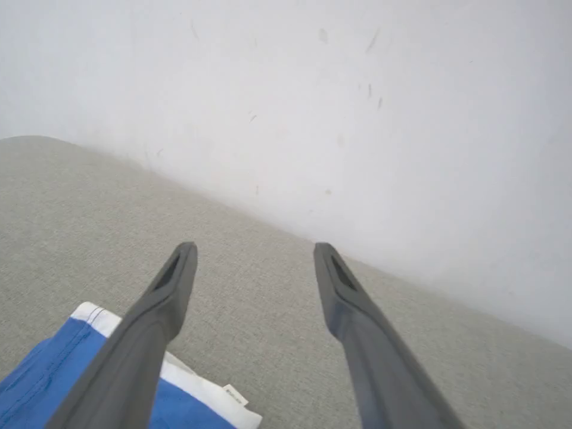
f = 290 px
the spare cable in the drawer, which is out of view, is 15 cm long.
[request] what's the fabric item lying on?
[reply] it's lying on a plain grey surface.
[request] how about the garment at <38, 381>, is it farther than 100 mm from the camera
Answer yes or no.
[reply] Yes.
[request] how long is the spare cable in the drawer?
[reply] the spare cable is 15 cm long.
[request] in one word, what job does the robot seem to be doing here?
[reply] folding
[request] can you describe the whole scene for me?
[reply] a blue piece of fabric with a white band and a small tag lies on a grey surface at the lower left. two dark gripper fingers reach in from the bottom, and behind the surface there's a pale wall with some scuff marks.
